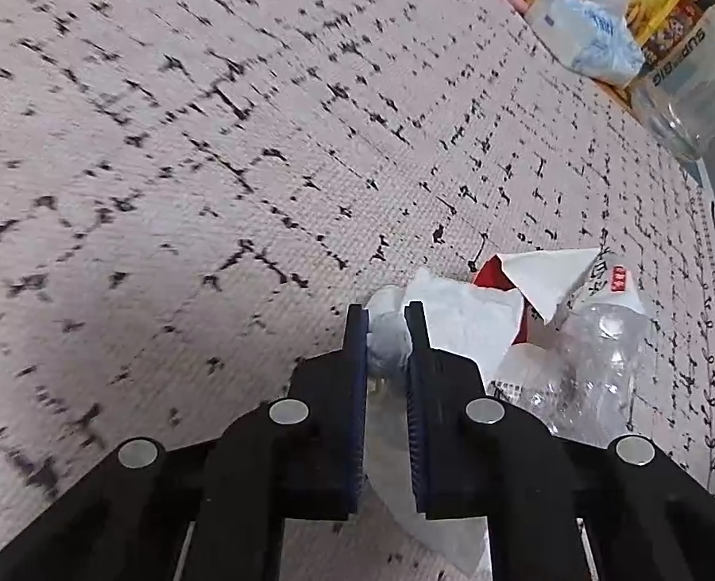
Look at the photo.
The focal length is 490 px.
Question: The patterned counter near <142, 130> — depth? Reply in plain English.
Answer: The camera sees the patterned counter near <142, 130> at a depth of 17.1 cm.

Question: In terms of distance to the camera, which is greater: the spot at pixel <212, 104> or the spot at pixel <35, 501>? Reply in plain English.
Answer: Depth comparison of the spot at pixel <212, 104> and the spot at pixel <35, 501>: the farther is the spot at pixel <212, 104>.

Question: distance from camera to the spot at pixel <359, 5>? Reply in plain English.
Answer: The scene depth at the spot at pixel <359, 5> is 29.0 cm.

Question: Along the viewing direction, how far away is the spot at pixel <220, 254>? Reply in plain English.
Answer: The camera is separated from the spot at pixel <220, 254> by 16.6 cm.

Question: Estimate how far from the lens the spot at pixel <456, 131> is. Reply in plain English.
Answer: The scene depth at the spot at pixel <456, 131> is 26.8 cm.

Question: In three-dimensional space, how far apart are the spot at pixel <133, 231> and the patterned counter near <142, 130>? Reply in plain English.
Answer: Measured point to point, the spot at pixel <133, 231> and the patterned counter near <142, 130> are 4.7 cm apart.

